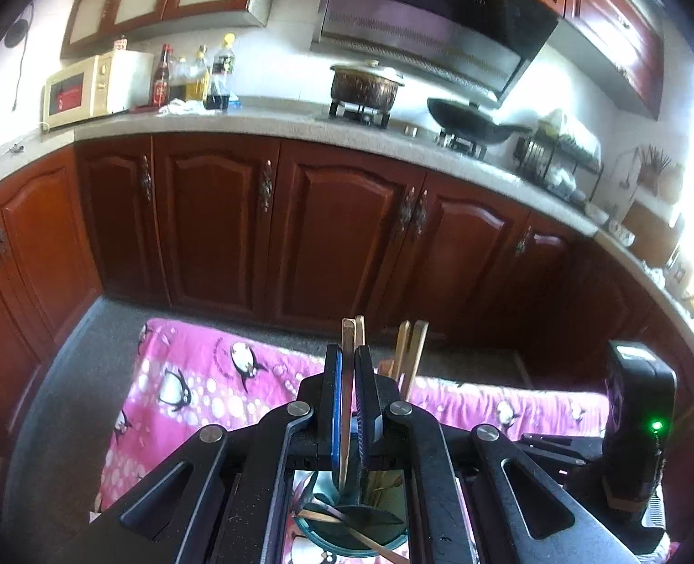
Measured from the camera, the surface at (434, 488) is 4.8 centimeters away.
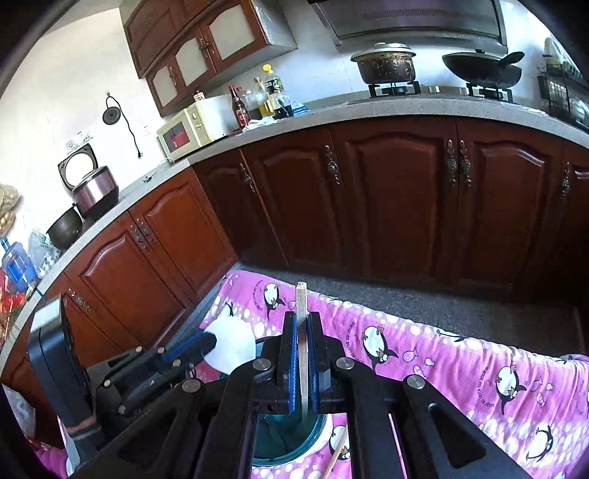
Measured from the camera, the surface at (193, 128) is 107.4 centimeters away.
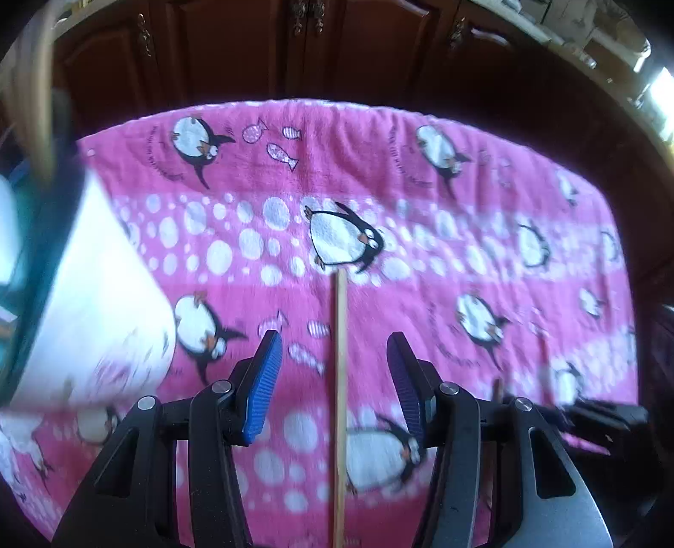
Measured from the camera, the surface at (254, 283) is 15.9 centimeters away.
